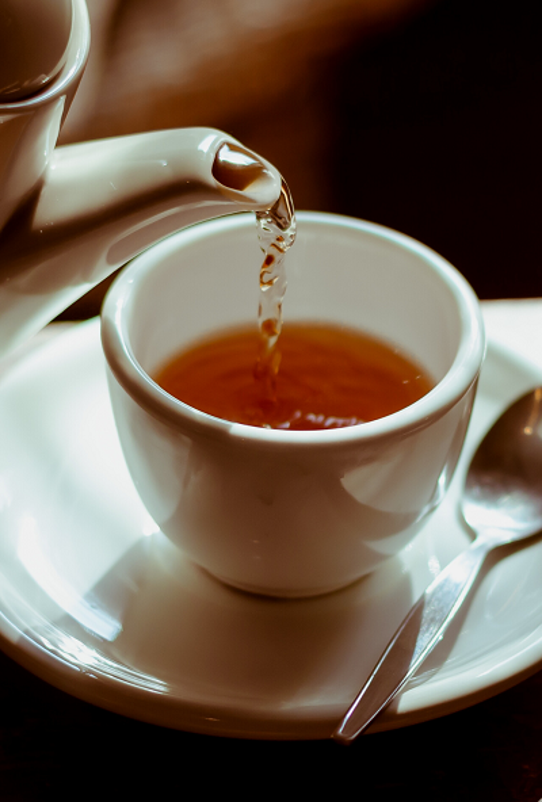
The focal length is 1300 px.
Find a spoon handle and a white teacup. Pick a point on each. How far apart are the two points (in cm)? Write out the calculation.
Spoon handle: at (413, 640), depth ≈ 28.4 cm
White teacup: at (273, 470), depth ≈ 26.9 cm
Difference in the image plane ≈ 4.9 cm
Depth difference = 28.4 - 26.9 = 1.5 cm
Straight-line distance = sqrt(difference in the image plane^2 + depth difference^2) = sqrt(4.9^2 + 1.5^2) = 5.1 cm
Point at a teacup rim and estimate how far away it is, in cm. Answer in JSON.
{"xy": [283, 436], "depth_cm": 26.7}
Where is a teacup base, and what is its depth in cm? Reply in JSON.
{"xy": [283, 589], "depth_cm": 29.6}
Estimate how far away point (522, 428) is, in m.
0.35
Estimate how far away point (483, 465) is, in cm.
34.3
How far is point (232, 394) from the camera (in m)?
0.34
